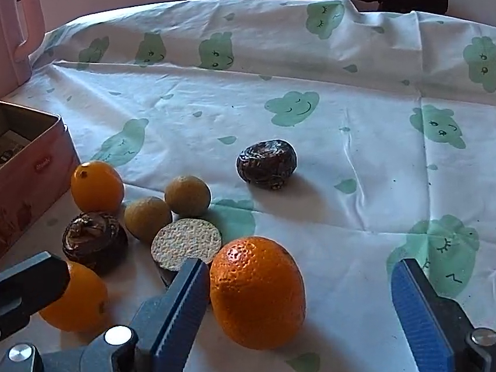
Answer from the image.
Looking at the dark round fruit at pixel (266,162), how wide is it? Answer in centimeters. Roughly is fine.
Approximately 4 centimeters.
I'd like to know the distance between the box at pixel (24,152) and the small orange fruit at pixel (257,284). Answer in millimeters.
Looks like 181 millimeters.
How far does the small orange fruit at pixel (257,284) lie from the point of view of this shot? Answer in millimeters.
125 millimeters from the camera.
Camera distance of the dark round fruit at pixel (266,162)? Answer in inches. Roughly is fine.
About 8 inches.
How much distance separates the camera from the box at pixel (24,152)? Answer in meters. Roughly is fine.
Somewhere near 0.18 meters.
